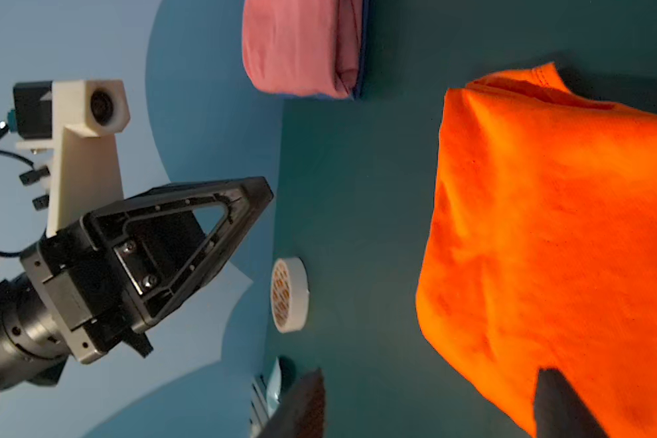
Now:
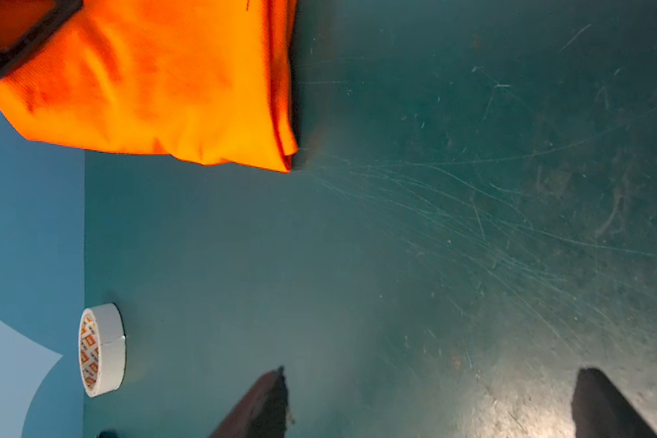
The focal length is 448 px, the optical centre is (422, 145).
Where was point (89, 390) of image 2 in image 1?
[279, 325]
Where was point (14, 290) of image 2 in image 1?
hidden
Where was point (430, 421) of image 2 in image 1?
out of view
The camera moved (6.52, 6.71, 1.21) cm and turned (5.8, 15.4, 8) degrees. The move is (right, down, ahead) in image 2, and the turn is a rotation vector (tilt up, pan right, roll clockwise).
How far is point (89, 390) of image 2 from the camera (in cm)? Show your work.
In image 1: (279, 325)
Lens distortion: small, but non-square pixels can throw off triangulation
Depth ~ 51.5 cm
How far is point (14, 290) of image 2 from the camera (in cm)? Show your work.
In image 1: hidden, so can't triangulate
Depth ~ 60.5 cm
